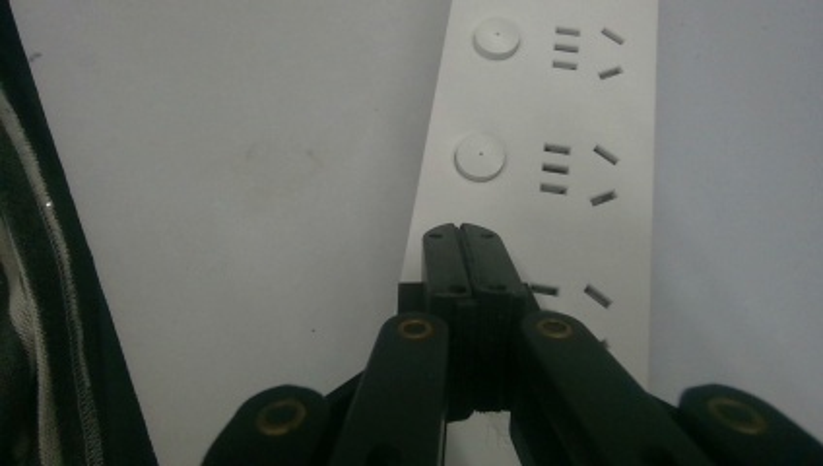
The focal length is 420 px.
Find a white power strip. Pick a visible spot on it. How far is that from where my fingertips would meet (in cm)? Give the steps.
Where the fingertips would meet: pixel (444, 257), depth ~ 11.2 cm
White power strip: pixel (538, 169), depth ~ 12.1 cm
Forward = object depth - fingertip depth = 12.1 - 11.2 = 0.9 cm
Right of the fingertips ~ 2.8 cm
Down from the fingertips ~ -2.5 cm
Total distance = sqrt(forward**2 + right**2 + down**2) = sqrt(0.9**2 + 2.8**2 + (-2.5)**2) = 3.9 cm
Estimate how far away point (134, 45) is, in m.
0.173
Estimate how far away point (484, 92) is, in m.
0.129
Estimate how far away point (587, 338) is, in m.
0.067
